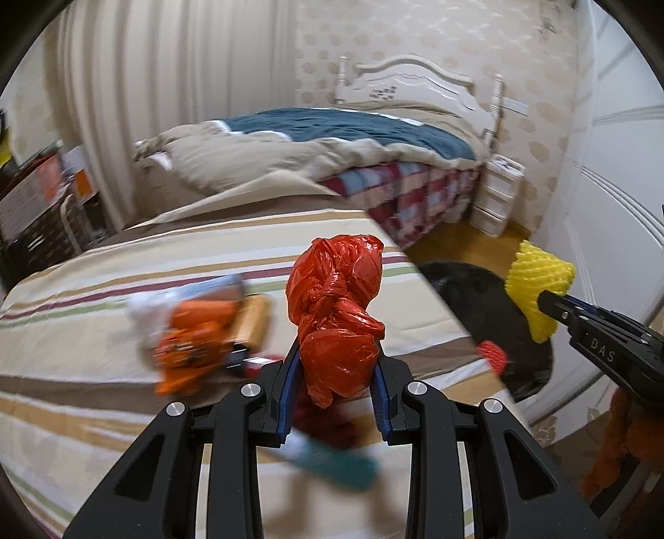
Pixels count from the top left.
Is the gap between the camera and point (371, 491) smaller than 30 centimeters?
Yes.
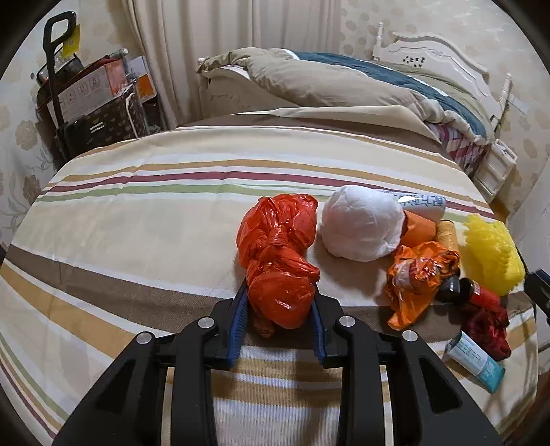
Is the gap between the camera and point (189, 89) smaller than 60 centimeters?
No.
